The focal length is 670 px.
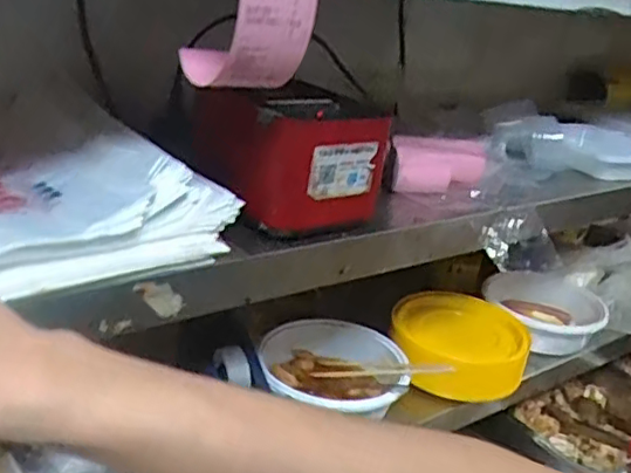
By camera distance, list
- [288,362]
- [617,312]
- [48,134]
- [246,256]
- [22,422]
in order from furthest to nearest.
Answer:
[617,312] > [288,362] > [48,134] > [246,256] > [22,422]

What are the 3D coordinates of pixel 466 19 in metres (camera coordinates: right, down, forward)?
(0.204, -0.293, 0.911)

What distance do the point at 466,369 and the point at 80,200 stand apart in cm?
49.1

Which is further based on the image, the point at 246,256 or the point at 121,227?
the point at 246,256

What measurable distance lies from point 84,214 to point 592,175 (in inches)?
25.92

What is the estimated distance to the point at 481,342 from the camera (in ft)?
2.67

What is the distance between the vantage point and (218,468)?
28.5 centimetres

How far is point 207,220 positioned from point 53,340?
0.766 feet

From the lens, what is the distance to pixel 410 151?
0.71 metres

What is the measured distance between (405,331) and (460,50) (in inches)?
19.05

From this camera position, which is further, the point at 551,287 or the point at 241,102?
the point at 551,287

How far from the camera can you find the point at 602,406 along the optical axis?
3.346 ft

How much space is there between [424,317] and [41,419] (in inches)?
25.05

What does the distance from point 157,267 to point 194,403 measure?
200mm

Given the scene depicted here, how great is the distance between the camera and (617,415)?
1.01 meters

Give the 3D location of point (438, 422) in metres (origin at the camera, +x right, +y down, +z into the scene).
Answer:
(0.145, 0.218, 0.794)

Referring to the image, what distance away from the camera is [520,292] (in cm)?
100.7

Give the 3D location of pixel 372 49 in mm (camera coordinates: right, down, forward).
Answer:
(77, -250, 902)

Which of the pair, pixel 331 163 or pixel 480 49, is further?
pixel 480 49

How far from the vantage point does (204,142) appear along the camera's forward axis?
1.940 ft

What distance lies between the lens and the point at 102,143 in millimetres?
560

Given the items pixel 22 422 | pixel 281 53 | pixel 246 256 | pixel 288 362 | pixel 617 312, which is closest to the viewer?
pixel 22 422

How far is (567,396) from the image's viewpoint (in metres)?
1.06
